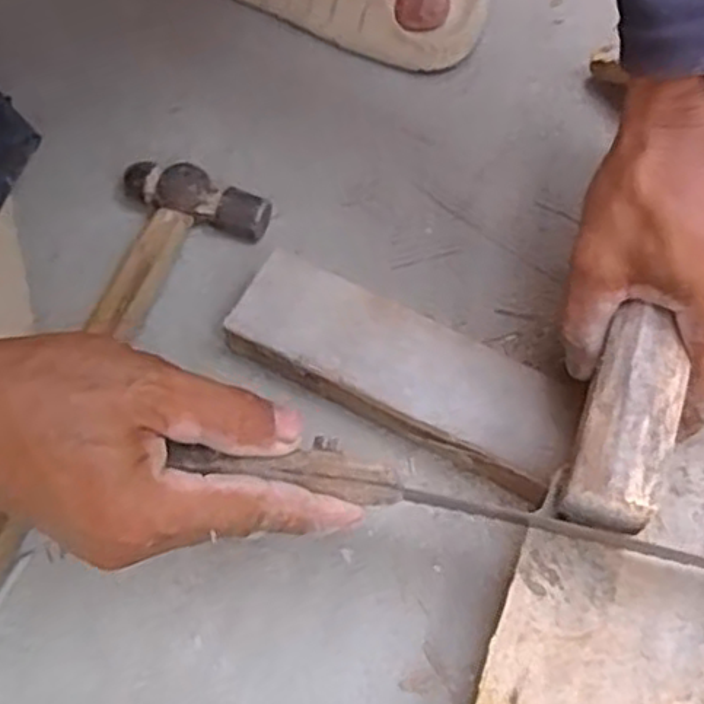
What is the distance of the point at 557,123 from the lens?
578mm

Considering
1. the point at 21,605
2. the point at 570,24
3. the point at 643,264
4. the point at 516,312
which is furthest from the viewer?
the point at 570,24

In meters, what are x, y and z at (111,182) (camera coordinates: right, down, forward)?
(-0.150, -0.108, 0.561)

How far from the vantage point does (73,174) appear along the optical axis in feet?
1.826

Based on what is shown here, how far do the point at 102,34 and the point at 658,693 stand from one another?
1.728 feet

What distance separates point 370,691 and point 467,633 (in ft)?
0.181

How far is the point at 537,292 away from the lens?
0.524m

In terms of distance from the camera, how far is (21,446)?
0.317 m

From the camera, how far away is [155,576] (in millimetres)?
459

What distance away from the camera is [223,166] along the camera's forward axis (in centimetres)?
57.5

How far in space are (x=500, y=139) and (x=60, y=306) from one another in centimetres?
29.6

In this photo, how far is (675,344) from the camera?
14.01 inches

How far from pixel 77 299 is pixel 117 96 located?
0.147 metres

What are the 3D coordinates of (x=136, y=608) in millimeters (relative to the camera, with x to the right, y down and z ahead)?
(-106, 126, 453)

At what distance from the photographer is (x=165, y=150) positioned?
573 mm

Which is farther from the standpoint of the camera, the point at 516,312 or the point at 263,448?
the point at 516,312

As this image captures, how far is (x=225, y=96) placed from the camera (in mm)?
597

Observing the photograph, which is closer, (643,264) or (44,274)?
(643,264)

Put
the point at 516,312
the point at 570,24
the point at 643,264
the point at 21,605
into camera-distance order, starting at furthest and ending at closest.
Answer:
1. the point at 570,24
2. the point at 516,312
3. the point at 21,605
4. the point at 643,264

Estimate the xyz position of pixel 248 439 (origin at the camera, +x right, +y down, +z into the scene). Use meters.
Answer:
(-0.039, 0.033, 0.348)

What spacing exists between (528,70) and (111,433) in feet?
1.359

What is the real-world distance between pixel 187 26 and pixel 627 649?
1.605 ft

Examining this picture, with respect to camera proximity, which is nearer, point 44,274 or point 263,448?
point 263,448
